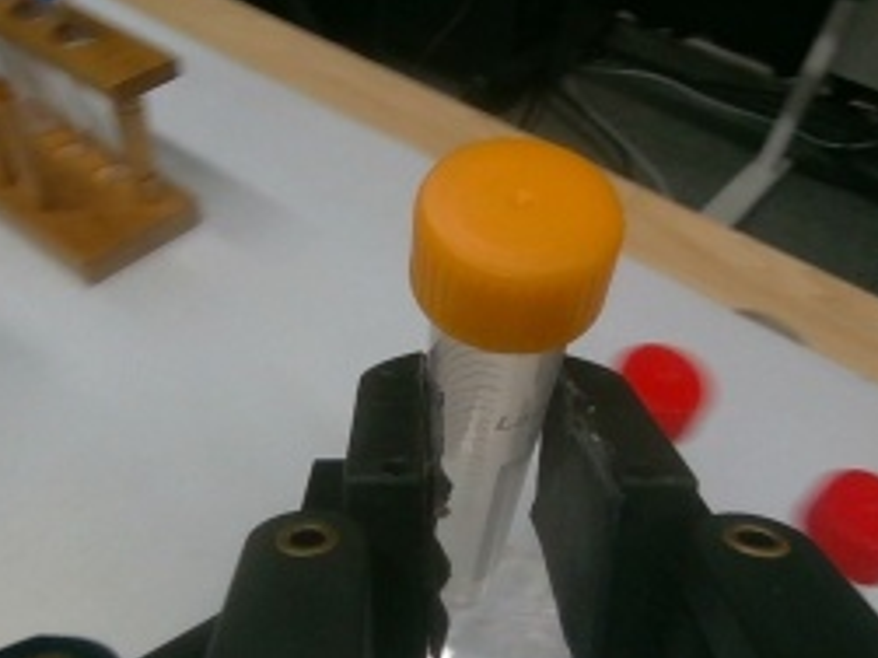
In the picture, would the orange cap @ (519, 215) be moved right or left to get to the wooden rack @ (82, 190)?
left
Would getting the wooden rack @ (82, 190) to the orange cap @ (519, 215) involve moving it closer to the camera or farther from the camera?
closer
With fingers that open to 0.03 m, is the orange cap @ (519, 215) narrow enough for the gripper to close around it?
Yes.
